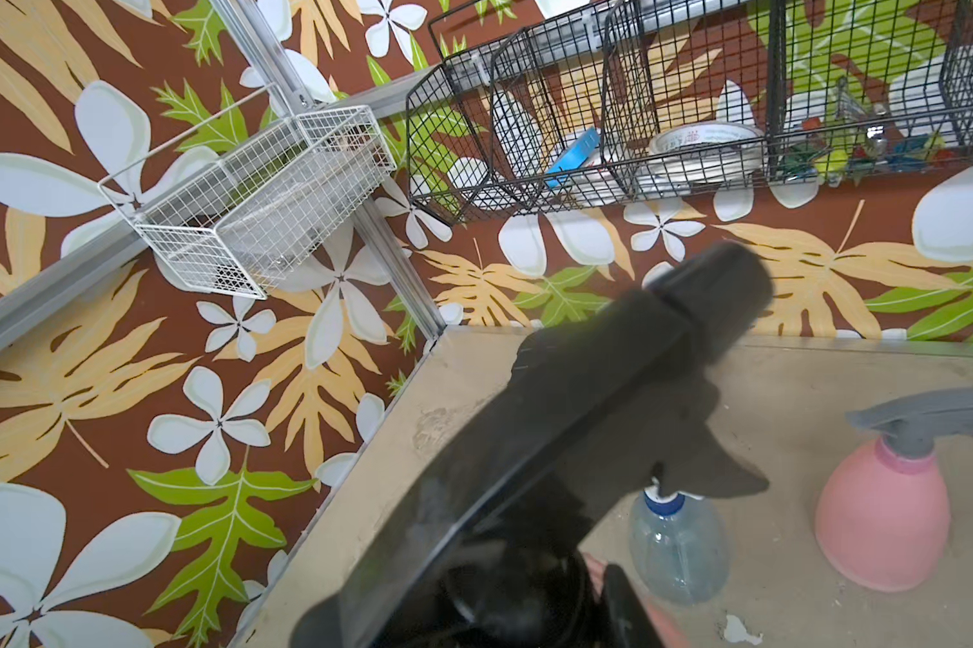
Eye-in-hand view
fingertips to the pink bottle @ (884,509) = 344 mm.
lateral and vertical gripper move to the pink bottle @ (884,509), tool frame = 258 mm right; 150 mm down.
